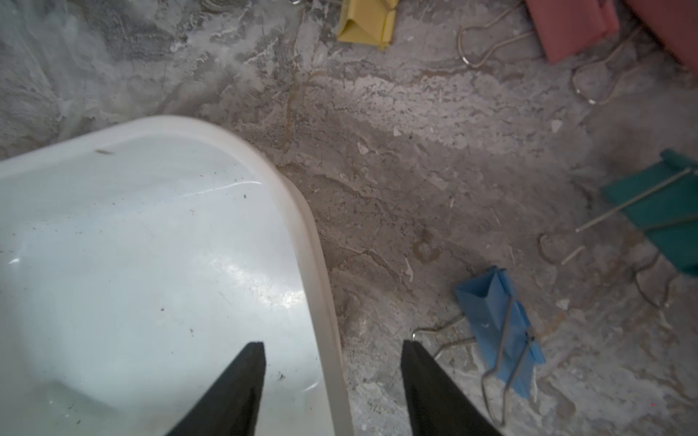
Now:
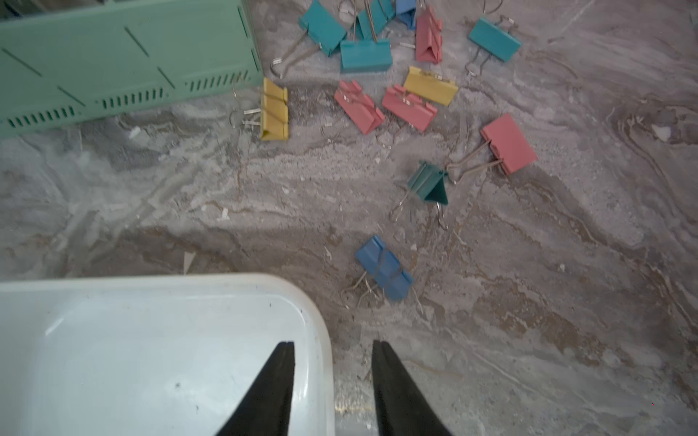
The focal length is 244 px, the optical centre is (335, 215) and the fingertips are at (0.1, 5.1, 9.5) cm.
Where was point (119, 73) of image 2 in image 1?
out of view
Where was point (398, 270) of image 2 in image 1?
[523, 335]
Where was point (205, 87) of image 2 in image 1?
out of view
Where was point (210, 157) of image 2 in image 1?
[248, 59]
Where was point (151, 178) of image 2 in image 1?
[160, 80]
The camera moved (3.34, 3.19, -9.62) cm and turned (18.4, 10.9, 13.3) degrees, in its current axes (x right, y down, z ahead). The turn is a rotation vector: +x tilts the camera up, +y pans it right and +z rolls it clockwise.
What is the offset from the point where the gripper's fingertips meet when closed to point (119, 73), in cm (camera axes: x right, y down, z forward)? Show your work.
Same point in image 1: out of view, so can't triangulate
Depth ≈ 20.5 cm
Right of the camera ≈ -18.2 cm
Down from the camera ≈ -11.1 cm
From the fingertips = (right, down, depth) - fingertips = (-18.2, -11.1, 20.5) - (0.1, 5.1, 9.5) = (-18.3, -16.2, 11.0) cm
Between the fingers? no
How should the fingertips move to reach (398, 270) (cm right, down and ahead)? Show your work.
Same point in image 1: (523, 335)
Lens distortion: small
Corrected for the turn = (523, 335) rotated by (-18.4, -10.9, -13.3) degrees = (517, 377)
Parallax in x = 517 - 398 = 119 px
Pixels from centre = 517 - 335 = 182 px
Depth = (focal length * move right - pixels from centre * move ahead) / parallax = (244 * 3.34 - 182 * (-9.62)) / 119 = (814.96 - (-1750.84)) / 119 = 2565.8 / 119 = 21.6 cm
Right of the camera ≈ 5.6 cm
Down from the camera ≈ 4.5 cm
From the fingertips = (right, down, depth) - fingertips = (5.6, 4.5, 21.6) - (0.1, 5.1, 9.5) = (5.5, -0.6, 12.1) cm
Between the fingers? no
